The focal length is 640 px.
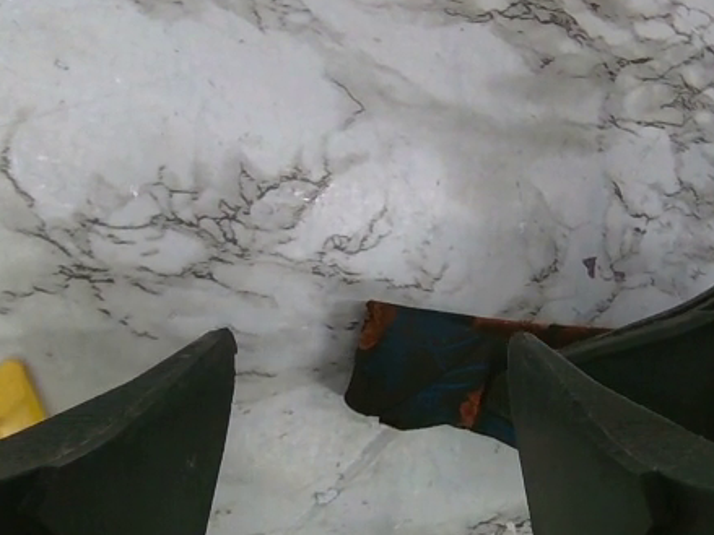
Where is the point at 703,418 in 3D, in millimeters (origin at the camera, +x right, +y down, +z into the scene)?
(102, 45, 181)

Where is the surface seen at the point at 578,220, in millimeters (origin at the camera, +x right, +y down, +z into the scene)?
(92, -20, 259)

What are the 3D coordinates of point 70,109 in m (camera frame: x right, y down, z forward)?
(-0.082, -0.046, 0.188)

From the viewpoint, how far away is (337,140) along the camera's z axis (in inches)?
8.61

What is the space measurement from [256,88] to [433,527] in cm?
17.1

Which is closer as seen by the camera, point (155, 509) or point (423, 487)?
point (155, 509)

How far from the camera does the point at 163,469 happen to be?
106 millimetres

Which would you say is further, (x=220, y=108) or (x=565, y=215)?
(x=565, y=215)

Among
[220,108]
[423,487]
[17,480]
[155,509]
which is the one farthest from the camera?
[423,487]

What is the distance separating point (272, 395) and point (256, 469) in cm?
2.5

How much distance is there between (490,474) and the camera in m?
0.248

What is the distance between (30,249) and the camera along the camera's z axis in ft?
0.611

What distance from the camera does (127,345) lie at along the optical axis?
7.74 inches

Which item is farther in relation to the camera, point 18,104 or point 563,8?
point 563,8

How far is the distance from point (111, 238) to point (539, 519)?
0.469 ft

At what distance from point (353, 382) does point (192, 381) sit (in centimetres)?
9.3

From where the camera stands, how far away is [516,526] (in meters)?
0.254

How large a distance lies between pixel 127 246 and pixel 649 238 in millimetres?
214

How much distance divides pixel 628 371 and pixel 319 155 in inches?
4.79

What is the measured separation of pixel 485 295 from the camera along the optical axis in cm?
24.4

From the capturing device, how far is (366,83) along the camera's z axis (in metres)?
0.222

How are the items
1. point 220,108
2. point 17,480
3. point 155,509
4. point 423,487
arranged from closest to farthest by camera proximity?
point 17,480 → point 155,509 → point 220,108 → point 423,487

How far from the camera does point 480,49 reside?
0.239 metres
